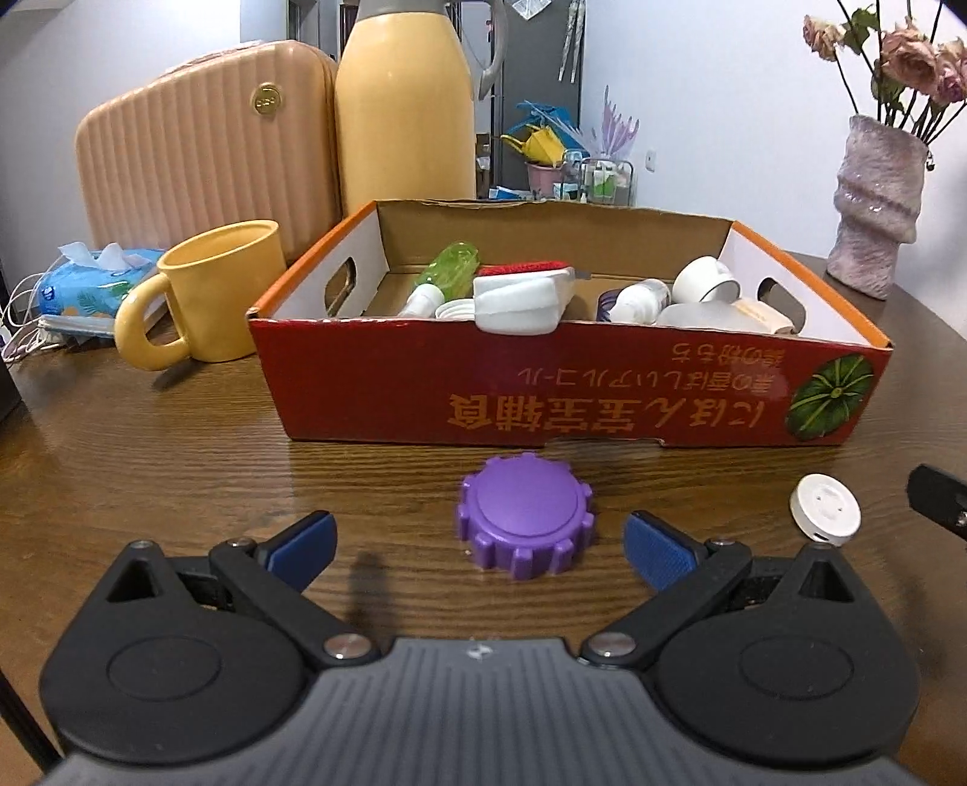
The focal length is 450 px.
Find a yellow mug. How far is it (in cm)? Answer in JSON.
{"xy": [210, 279], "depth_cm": 24.3}
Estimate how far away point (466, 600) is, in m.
0.152
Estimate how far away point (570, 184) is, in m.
1.969
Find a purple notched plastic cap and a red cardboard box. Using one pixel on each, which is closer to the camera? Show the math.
Purple notched plastic cap: pixel (525, 519), depth ≈ 16.0 cm
Red cardboard box: pixel (347, 372), depth ≈ 18.6 cm
Depths: 16.0 < 18.6
Closer to the camera: purple notched plastic cap
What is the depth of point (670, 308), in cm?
24.9
